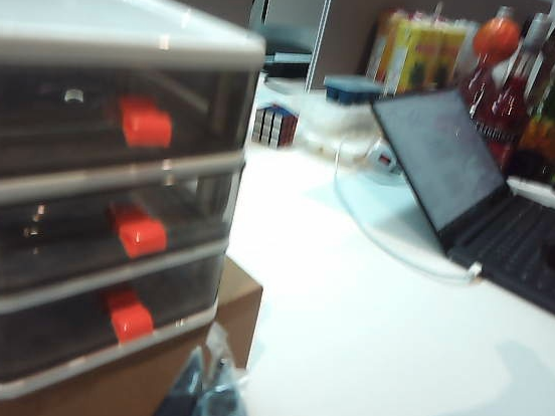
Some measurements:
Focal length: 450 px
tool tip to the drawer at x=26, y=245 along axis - 89 millimetres.
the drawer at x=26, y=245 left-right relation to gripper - Left.
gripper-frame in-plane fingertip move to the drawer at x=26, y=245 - Left 85 millimetres and down 32 millimetres.
